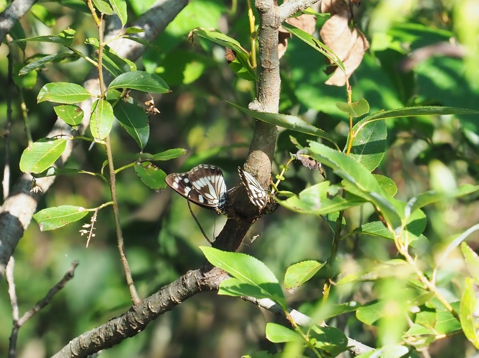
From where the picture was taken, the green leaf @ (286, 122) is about 65 cm away.
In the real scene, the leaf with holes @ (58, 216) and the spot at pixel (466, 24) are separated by 42 cm, point to point.
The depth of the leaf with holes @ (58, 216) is 73 cm.
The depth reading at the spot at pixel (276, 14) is 65 cm.
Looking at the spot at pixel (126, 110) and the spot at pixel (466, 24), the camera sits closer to the spot at pixel (466, 24).
